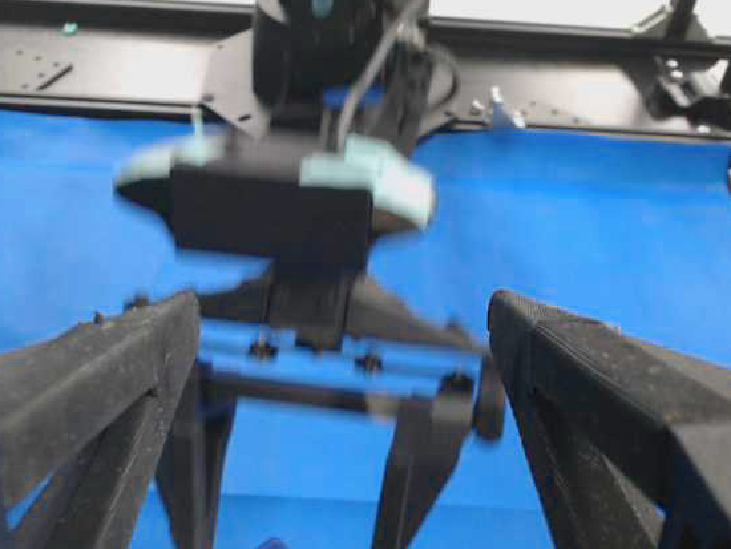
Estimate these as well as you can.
The estimated depth of the point at <371, 193> from the camera is 0.26 m.
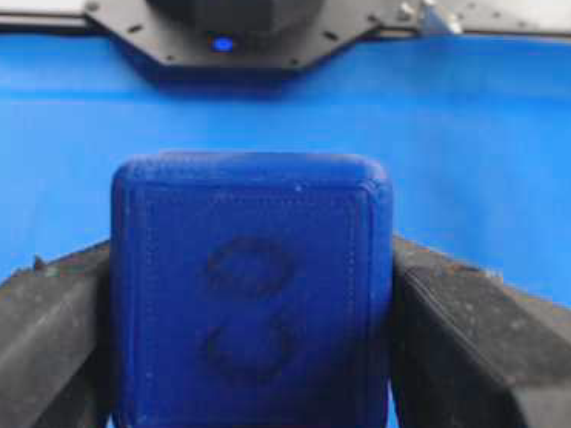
The estimated depth of the point at <40, 94> from the camera is 0.62 m.
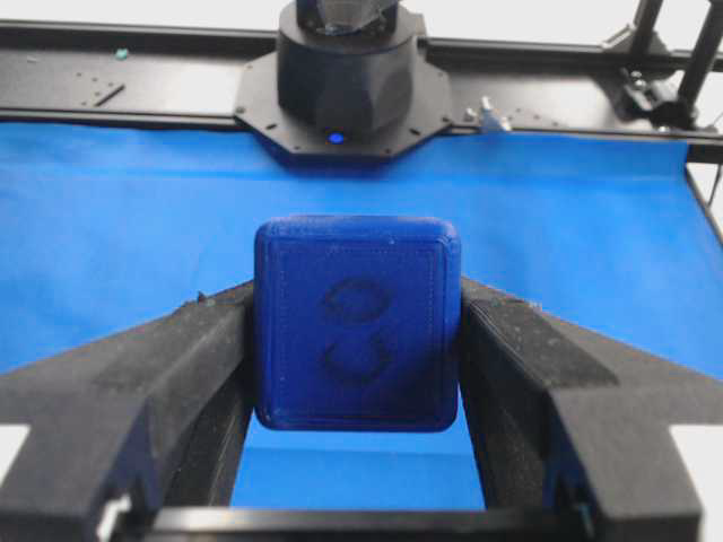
The estimated depth of the block at pixel <356, 340> from the camera is 0.14 m.
